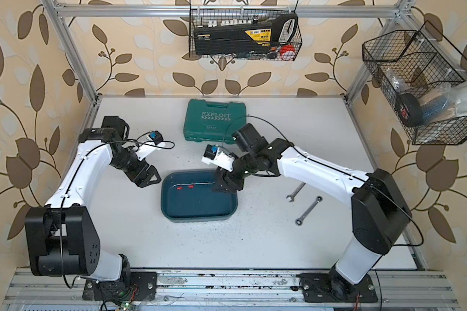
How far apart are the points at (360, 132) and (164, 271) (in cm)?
96.3
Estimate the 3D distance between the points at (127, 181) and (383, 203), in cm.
59.4
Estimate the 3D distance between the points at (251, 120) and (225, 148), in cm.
44.2
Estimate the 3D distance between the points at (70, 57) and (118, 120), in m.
0.533
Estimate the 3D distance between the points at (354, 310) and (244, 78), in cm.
86.8
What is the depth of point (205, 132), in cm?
104.2
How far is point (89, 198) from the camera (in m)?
0.486
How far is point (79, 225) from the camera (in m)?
0.422
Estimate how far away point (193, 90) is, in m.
1.240
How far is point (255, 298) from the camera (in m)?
0.746
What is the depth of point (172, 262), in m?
0.801
